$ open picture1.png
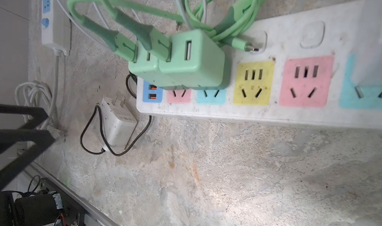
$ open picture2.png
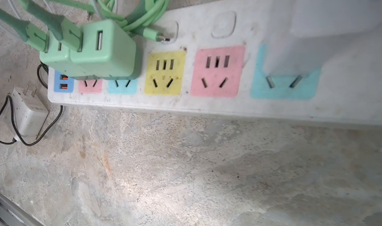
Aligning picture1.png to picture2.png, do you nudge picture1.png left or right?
left

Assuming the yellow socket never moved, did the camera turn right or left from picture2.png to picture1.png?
left

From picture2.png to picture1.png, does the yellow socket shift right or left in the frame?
right

